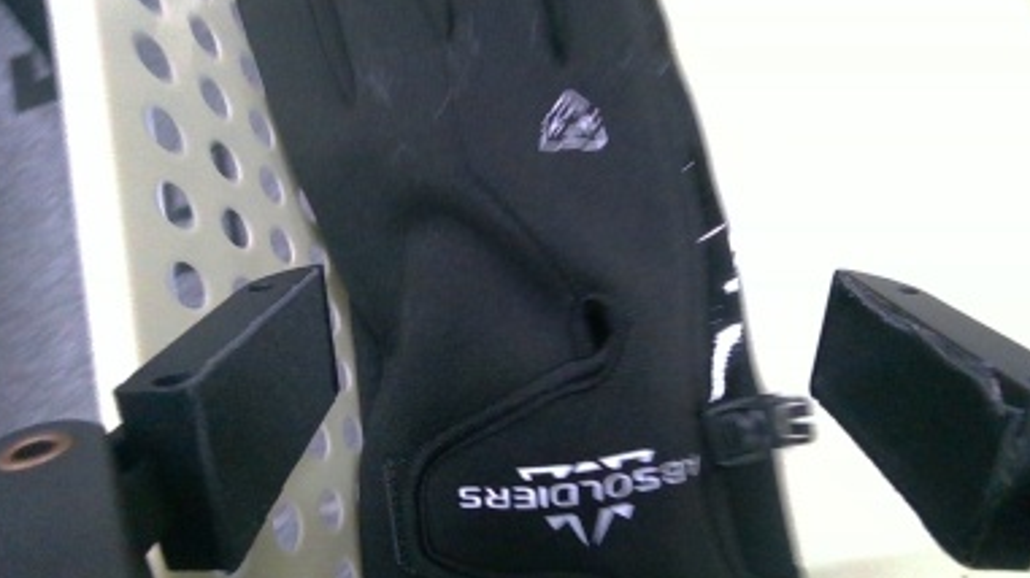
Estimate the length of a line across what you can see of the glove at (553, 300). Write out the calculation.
Real span ≈ 9.3 cm
Edges: (355, 342), (731, 263)
Apparent span = √((731 - 355)² + (342 - 263)²) = 384 px
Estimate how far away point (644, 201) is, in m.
0.130
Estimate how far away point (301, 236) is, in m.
0.143
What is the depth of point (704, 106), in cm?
15.8
